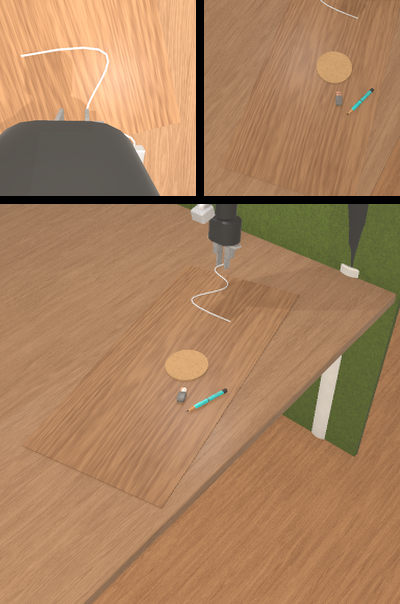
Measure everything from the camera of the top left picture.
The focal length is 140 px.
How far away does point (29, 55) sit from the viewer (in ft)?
0.641

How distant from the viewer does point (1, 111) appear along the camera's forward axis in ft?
0.681

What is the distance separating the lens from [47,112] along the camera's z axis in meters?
0.211

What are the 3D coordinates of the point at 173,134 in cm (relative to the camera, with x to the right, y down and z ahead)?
(11.8, 5.9, 22.7)

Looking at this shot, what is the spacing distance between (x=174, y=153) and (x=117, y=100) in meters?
0.129

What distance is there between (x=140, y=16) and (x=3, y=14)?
0.649ft

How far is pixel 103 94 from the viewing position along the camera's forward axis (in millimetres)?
211

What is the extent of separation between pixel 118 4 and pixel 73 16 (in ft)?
0.215

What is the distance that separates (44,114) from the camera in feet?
0.693

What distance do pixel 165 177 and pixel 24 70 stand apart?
0.290 m

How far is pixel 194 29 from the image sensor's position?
0.675ft

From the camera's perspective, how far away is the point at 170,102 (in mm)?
216

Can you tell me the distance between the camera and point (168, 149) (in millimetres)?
230

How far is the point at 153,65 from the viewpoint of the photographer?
20.8 cm

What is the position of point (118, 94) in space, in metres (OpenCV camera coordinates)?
(0.031, -0.006, 0.211)

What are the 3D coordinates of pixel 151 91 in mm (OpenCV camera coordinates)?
(80, -10, 213)
